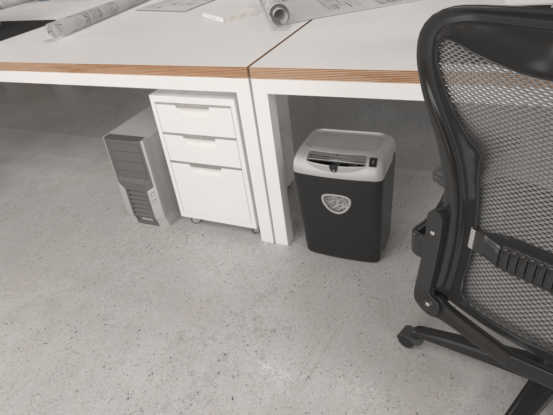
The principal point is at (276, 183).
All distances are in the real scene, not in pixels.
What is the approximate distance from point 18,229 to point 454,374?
2075 mm

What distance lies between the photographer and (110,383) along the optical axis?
5.00 ft

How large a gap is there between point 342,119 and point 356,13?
0.97 m

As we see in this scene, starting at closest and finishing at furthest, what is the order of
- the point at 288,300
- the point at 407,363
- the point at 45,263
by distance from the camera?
the point at 407,363, the point at 288,300, the point at 45,263

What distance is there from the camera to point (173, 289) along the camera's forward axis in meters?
1.87

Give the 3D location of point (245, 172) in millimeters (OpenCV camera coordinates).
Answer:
(-121, -42, 1895)

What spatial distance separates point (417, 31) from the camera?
1.76 metres

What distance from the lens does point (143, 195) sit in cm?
216

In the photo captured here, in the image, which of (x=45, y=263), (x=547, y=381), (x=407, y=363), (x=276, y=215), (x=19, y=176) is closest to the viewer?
(x=547, y=381)

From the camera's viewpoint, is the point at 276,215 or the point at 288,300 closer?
the point at 288,300

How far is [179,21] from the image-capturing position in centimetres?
244

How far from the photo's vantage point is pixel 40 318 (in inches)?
71.6

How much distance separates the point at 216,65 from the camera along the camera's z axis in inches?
66.9

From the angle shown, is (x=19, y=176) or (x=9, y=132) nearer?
(x=19, y=176)

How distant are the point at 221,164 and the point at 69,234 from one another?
2.96 ft

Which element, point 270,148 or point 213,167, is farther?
point 213,167

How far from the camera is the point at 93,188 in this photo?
264cm

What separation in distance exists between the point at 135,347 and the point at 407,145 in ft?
5.70

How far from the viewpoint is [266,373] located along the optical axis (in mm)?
1488

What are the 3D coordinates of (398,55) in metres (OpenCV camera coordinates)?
(0.40, -0.42, 1.55)

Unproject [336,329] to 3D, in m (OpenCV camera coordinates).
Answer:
(0.20, 0.49, 1.60)

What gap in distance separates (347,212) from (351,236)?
4.5 inches

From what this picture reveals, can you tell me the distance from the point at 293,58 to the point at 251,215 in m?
0.68
